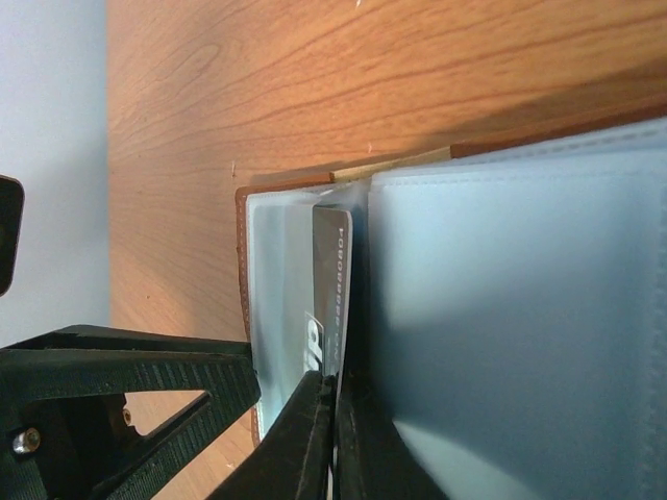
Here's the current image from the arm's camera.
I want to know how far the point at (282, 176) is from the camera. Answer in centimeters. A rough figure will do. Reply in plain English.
The point at (282, 176) appears at a camera distance of 14 cm.

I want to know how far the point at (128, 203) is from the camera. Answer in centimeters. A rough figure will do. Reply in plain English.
The point at (128, 203) appears at a camera distance of 36 cm.

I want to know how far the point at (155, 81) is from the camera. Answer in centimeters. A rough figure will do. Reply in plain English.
The point at (155, 81) appears at a camera distance of 27 cm.

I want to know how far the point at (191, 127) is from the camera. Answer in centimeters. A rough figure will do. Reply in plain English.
The point at (191, 127) appears at a camera distance of 22 cm.

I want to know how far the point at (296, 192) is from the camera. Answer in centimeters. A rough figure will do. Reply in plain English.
The point at (296, 192) appears at a camera distance of 12 cm.

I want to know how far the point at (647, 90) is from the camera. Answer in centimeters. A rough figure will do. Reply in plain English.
The point at (647, 90) appears at a camera distance of 6 cm.

